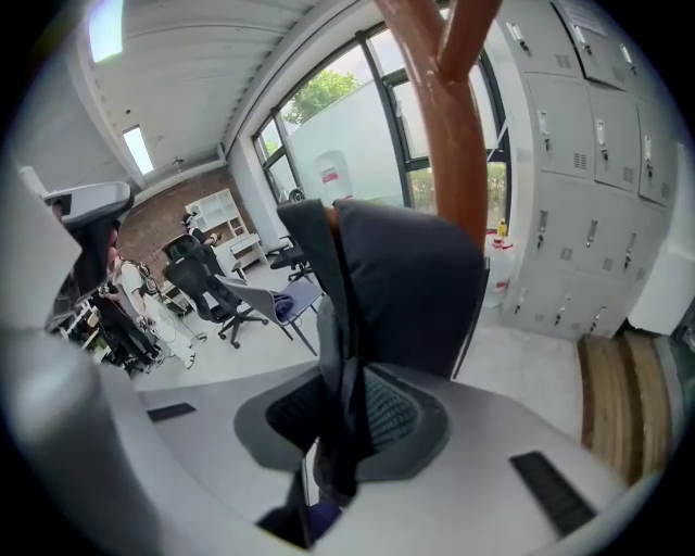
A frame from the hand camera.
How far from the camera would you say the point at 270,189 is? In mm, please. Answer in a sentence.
The distance between the lens and the point at 270,189 is 2827 mm.

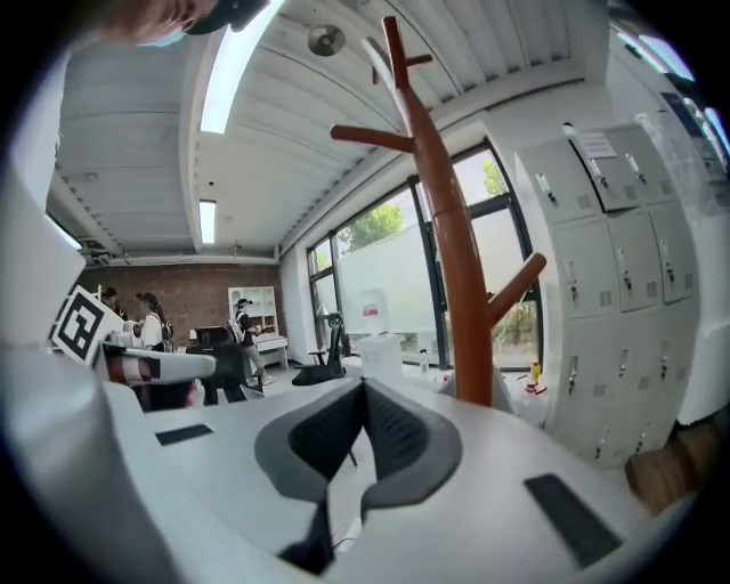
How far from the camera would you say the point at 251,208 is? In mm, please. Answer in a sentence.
The distance between the lens and the point at 251,208 is 2230 mm.

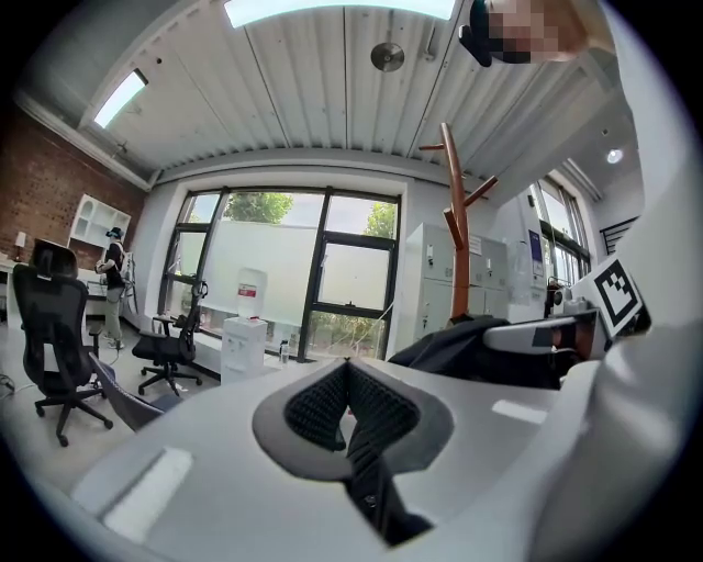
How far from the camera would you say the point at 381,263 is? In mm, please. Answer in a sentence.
The distance between the lens and the point at 381,263 is 1925 mm.

